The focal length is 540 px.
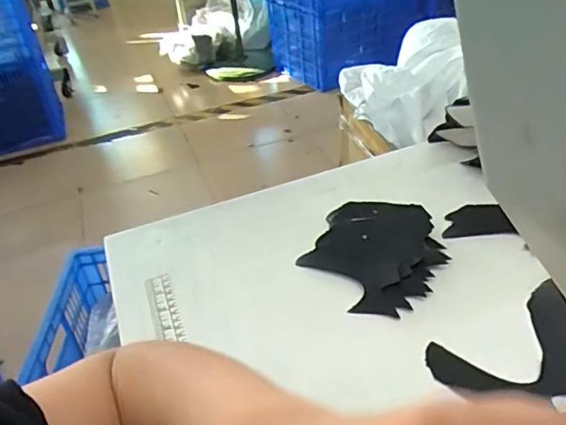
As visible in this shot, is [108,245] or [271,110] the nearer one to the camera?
[108,245]

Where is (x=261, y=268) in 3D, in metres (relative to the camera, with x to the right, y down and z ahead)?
(-0.022, 0.058, 0.567)

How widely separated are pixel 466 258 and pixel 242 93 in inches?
98.16

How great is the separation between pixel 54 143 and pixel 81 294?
56.39 inches

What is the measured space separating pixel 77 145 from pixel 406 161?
2.031 metres

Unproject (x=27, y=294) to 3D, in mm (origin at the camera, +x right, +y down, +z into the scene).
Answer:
(-1000, 323, 2123)

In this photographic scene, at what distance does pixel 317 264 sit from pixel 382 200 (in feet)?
0.374

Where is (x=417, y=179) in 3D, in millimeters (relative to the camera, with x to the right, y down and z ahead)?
(163, -41, 656)

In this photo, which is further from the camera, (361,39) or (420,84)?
(361,39)

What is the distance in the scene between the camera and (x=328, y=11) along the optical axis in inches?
108.47

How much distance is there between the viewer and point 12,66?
2.258 m

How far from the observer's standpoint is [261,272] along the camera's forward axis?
565 mm

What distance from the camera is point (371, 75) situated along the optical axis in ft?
3.661

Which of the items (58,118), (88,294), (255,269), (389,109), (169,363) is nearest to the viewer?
(169,363)

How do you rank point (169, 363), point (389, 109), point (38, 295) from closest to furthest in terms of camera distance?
point (169, 363)
point (389, 109)
point (38, 295)

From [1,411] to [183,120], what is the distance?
92.95 inches

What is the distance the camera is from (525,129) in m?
0.092

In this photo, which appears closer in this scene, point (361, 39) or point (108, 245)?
point (108, 245)

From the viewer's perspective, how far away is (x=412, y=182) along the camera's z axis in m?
0.641

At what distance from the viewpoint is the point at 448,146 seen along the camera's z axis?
0.710 meters

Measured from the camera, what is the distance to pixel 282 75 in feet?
9.526

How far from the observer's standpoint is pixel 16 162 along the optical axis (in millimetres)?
2369

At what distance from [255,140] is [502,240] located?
6.329ft
